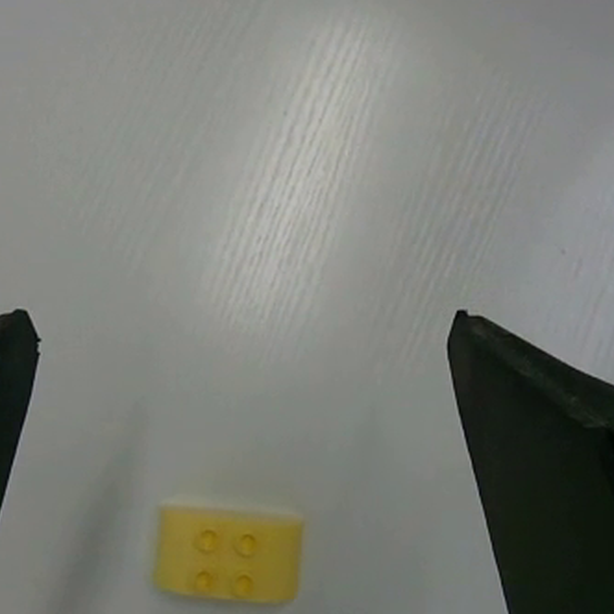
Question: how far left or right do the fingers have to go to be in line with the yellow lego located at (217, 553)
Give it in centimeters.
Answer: It comes to 1.5cm to the left.

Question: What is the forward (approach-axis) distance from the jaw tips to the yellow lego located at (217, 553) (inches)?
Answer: Something like 0.5in.

